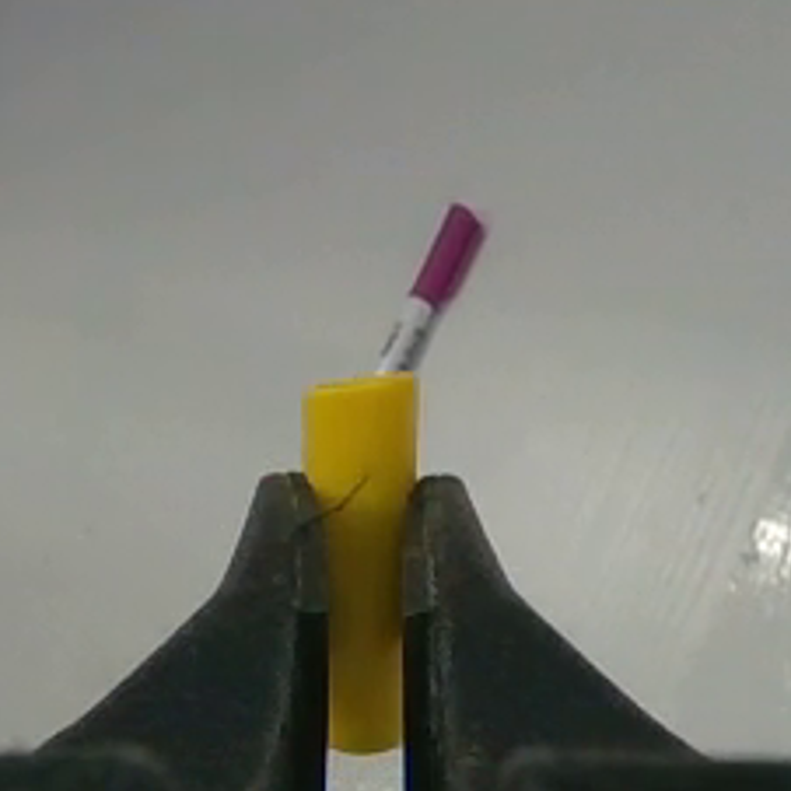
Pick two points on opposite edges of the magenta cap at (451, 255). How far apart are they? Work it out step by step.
Real span ≈ 3.7 cm
Endpoints: (427, 303), (471, 216)
Span in the image = √((471 − 427)² + (303 − 216)²) = 97 px
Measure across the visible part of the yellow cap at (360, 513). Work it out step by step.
Real span ≈ 3.6 cm
Endpoints: (360, 379), (360, 750)
Span in the image = 750 − 379 = 371 px
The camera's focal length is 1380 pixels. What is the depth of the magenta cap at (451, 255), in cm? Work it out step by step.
Distance = focal length × real span / span in the image = 1380 × 3.7 / 97 = 52.6 cm
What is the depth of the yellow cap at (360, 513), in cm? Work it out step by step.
Distance = focal length × real span / span in the image = 1380 × 3.6 / 371 = 13.4 cm
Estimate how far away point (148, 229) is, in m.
0.594
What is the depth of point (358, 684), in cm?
12.0
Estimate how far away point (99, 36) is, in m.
0.686
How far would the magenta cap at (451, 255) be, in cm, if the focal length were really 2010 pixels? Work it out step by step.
Distance = focal length × real span / span in the image = 2010 × 3.7 / 97 = 76.7 cm
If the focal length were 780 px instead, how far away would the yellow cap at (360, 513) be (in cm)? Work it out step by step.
Distance = focal length × real span / span in the image = 780 × 3.6 / 371 = 7.6 cm
